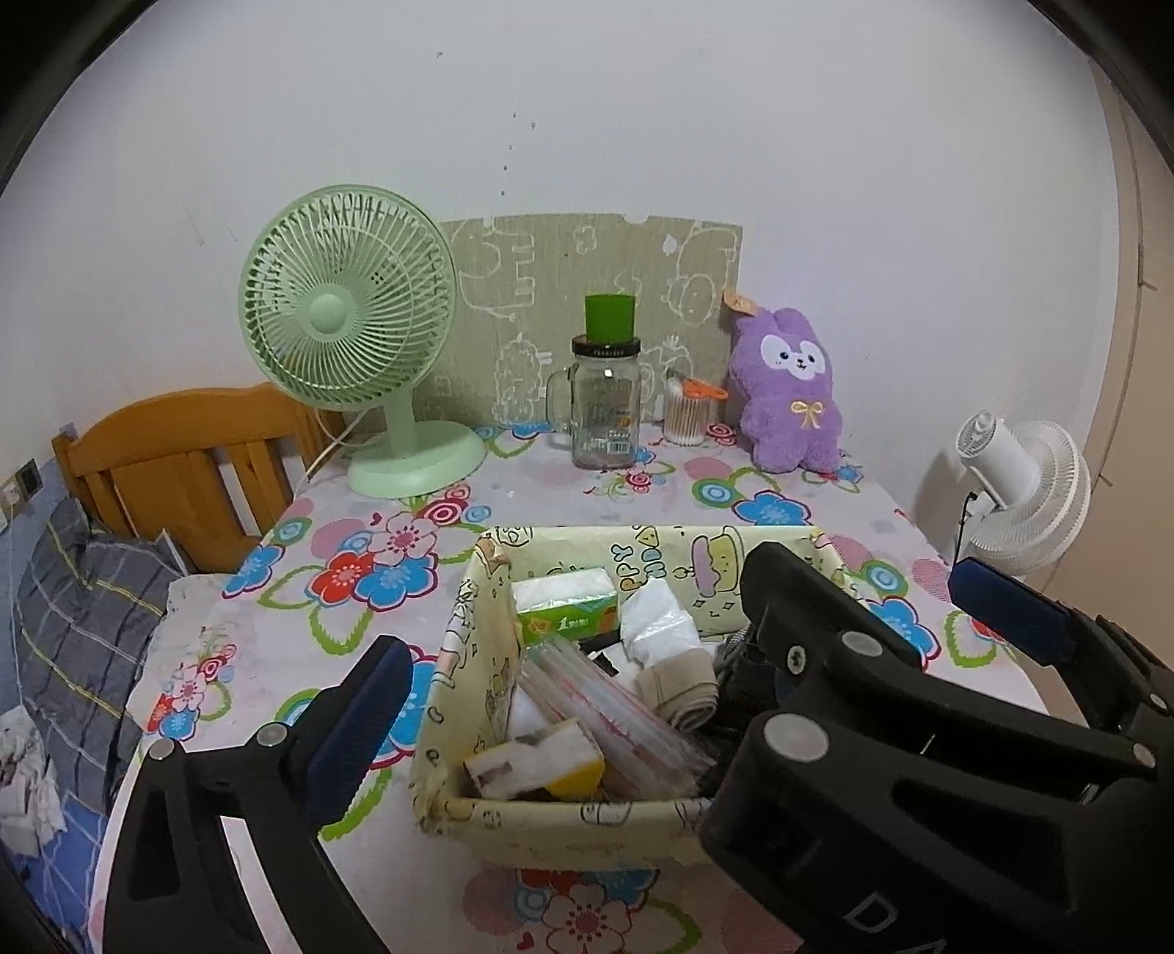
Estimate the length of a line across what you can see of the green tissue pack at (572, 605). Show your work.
Real span ≈ 5.1 cm
Edges: (518, 615), (618, 598)
Apparent span = √((618 - 518)² + (615 - 598)²) = 101 px
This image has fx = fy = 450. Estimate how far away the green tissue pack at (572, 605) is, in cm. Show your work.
Distance = focal length × real span / apparent span = 450 × 5.1 / 101 = 22.7 cm
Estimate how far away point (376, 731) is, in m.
0.08
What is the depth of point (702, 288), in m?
0.52
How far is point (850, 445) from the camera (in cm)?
65.2
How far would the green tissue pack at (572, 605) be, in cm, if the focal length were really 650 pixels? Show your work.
Distance = focal length × real span / apparent span = 650 × 5.1 / 101 = 32.8 cm
